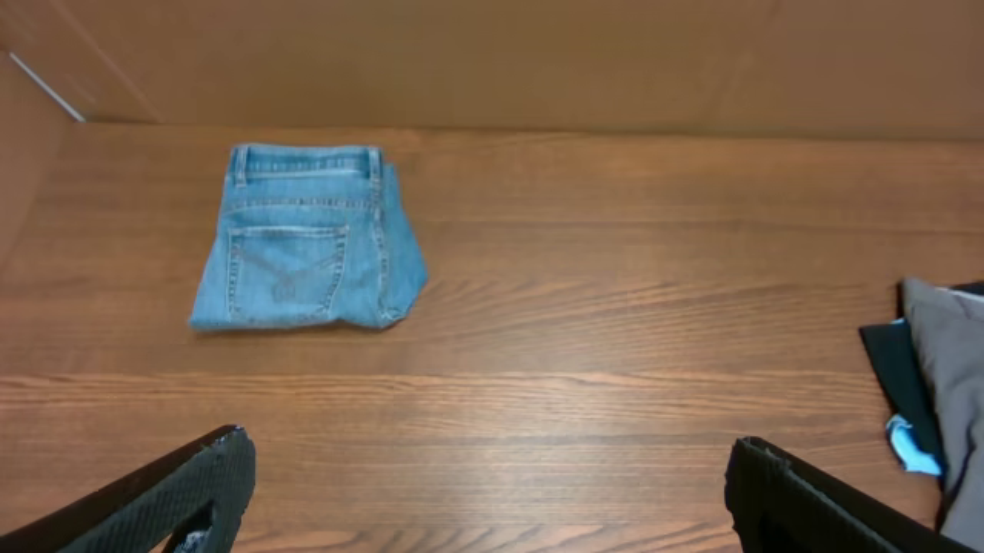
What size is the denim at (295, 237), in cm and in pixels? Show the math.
Real size: about 23.5 cm
Endpoints: (216, 237), (414, 237)
Size in the image = 414 - 216 = 198 px
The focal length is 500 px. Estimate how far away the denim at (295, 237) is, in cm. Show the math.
Distance = focal length * real size / size in the image = 500 * 23.5 / 198 = 59.3 cm
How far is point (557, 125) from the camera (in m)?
0.757
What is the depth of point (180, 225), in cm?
65.2
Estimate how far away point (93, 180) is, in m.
0.676
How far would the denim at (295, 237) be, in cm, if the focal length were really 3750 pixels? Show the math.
Distance = focal length * real size / size in the image = 3750 * 23.5 / 198 = 445.1 cm
